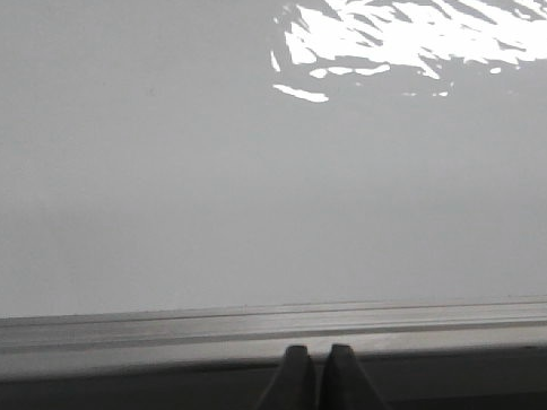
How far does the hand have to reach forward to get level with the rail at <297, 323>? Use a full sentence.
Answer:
The approach depth from the fingertips to the rail at <297, 323> is about 62 millimetres.
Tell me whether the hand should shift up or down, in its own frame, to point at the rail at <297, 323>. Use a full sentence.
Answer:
For pointing at the rail at <297, 323>, the required vertical shift in the gripper frame is down.
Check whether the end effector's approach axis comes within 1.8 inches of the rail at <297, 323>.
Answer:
Yes
